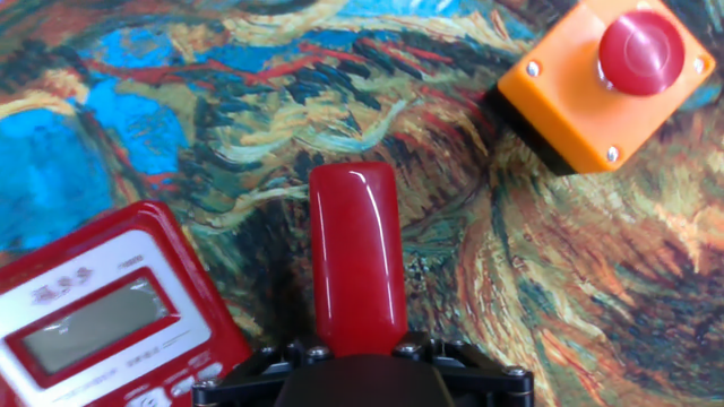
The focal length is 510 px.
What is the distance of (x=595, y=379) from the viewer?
320 mm

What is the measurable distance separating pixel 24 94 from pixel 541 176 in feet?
1.019

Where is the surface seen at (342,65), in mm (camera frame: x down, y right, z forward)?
(-87, -15, 307)

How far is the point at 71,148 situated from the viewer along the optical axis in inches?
11.76

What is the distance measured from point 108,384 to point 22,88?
17.8cm

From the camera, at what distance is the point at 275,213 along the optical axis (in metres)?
0.304

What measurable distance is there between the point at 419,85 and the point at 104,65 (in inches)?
7.27

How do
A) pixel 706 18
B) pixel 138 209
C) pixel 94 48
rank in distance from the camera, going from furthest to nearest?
pixel 706 18, pixel 94 48, pixel 138 209

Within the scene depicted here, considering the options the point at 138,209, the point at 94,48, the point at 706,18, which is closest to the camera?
the point at 138,209

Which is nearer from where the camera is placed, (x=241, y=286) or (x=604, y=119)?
(x=604, y=119)

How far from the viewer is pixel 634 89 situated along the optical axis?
0.772 ft

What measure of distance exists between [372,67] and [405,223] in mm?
96

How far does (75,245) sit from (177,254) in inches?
1.78

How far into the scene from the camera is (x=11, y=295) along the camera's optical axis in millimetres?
237

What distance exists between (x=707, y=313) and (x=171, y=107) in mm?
355

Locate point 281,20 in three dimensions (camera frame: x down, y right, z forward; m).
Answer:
(-0.112, -0.051, 0.303)

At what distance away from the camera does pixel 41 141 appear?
0.975ft

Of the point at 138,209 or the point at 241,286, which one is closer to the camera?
the point at 138,209

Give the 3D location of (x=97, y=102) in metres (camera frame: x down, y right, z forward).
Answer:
(-0.063, -0.157, 0.300)

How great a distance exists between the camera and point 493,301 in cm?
31.6

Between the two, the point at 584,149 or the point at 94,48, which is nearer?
the point at 584,149

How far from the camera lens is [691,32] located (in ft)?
1.054

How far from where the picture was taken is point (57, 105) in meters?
0.298
